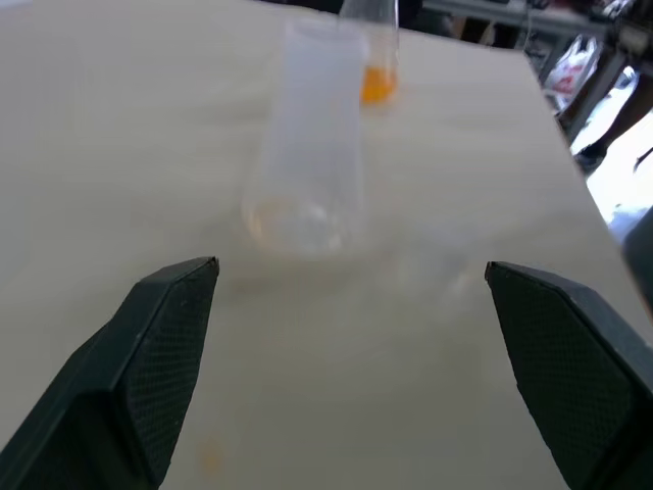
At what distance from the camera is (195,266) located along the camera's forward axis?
8.9 centimetres

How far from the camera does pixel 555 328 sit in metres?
0.073

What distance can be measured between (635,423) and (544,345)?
0.069 feet

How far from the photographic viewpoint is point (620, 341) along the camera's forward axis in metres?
0.063

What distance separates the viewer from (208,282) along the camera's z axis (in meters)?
0.097

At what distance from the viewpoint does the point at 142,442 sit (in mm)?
61

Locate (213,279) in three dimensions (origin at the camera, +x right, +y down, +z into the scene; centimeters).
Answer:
(-2.8, 0.8, 10.1)

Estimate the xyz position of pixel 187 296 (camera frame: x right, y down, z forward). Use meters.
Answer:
(-0.028, 0.010, 0.080)

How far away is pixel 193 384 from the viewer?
0.084m

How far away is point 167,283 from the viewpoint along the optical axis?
0.075 m

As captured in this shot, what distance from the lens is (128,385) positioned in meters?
0.058

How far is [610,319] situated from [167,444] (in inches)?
3.14

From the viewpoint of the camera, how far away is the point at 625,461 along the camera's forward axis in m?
0.059

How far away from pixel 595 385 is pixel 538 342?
0.63 inches

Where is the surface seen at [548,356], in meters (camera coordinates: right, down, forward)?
(0.042, 0.021, 0.075)

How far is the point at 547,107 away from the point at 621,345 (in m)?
0.572
